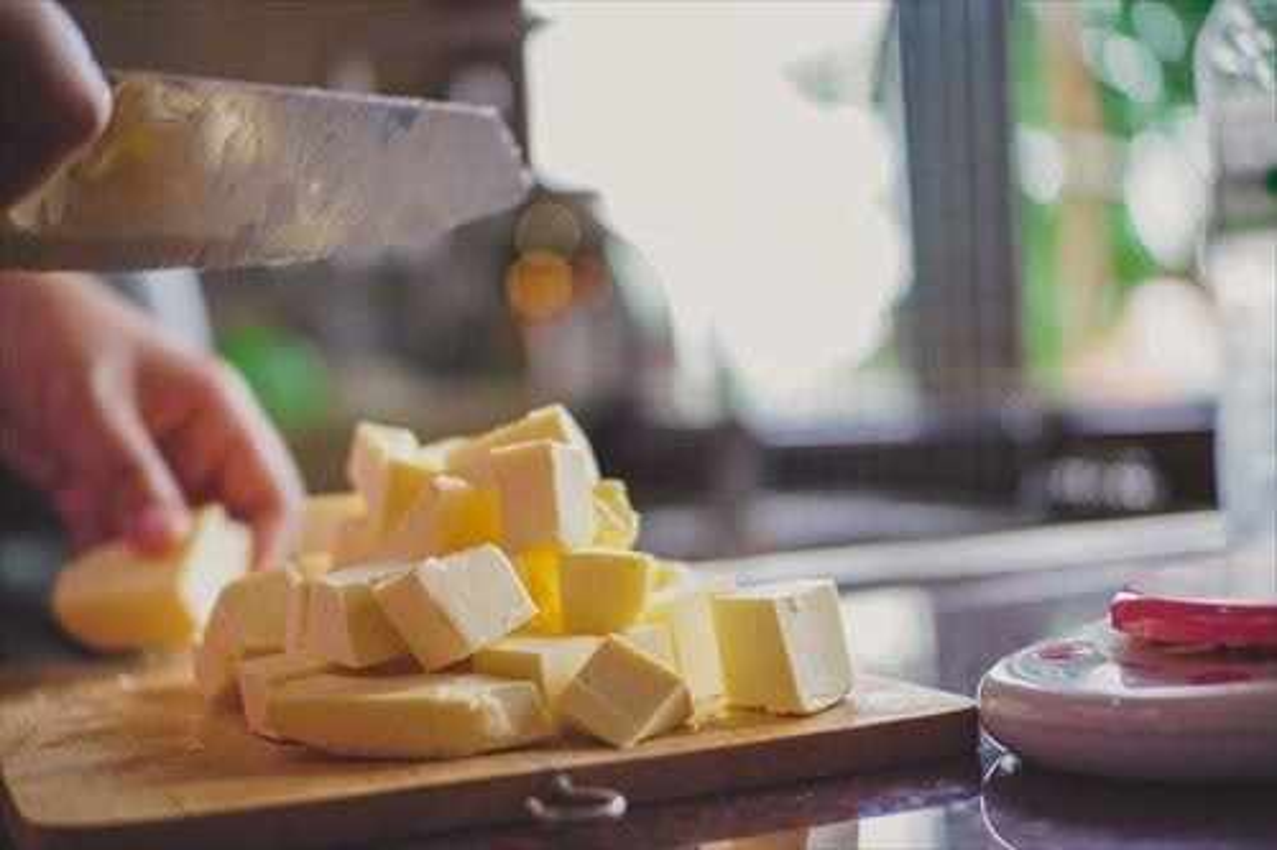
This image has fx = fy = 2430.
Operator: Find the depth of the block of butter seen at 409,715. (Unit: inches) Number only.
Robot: 21.3
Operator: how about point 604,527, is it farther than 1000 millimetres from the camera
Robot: nope
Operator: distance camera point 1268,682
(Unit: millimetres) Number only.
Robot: 509
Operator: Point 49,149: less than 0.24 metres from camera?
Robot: nope
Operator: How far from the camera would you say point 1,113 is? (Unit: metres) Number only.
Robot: 0.510
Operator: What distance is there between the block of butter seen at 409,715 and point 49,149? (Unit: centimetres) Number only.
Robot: 14.6
